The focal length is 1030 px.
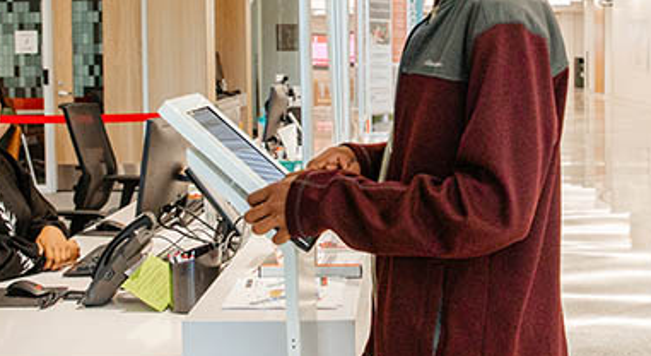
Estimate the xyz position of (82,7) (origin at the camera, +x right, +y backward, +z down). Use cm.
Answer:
(-254, -1065, -178)

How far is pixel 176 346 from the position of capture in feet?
7.94

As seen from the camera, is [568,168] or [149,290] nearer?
[149,290]

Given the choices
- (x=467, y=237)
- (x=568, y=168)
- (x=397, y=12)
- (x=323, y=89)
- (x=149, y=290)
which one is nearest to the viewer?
(x=467, y=237)

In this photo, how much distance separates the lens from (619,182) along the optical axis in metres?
10.7

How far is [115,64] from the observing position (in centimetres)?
1069

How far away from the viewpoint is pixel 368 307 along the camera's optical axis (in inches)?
207

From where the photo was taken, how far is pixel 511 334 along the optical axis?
149 cm

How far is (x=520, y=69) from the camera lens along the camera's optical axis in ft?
4.47

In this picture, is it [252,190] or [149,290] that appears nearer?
[252,190]

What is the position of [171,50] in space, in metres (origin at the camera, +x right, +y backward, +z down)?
(-1.60, -10.63, -1.33)

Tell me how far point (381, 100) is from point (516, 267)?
21.3ft

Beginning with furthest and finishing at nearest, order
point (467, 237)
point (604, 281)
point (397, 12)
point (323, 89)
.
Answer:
1. point (397, 12)
2. point (604, 281)
3. point (323, 89)
4. point (467, 237)

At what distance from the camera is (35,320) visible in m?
2.68

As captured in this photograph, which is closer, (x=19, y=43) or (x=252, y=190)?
(x=252, y=190)

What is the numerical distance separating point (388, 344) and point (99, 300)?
140 centimetres

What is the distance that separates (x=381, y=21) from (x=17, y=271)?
555 centimetres

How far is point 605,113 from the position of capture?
924 inches

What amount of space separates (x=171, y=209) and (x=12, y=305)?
44.3 inches

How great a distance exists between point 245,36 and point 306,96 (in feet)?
38.0

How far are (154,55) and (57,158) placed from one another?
1.51 m

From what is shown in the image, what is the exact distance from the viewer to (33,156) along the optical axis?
1089 cm

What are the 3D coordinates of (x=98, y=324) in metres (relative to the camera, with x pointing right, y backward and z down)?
(-0.58, -2.62, 0.37)
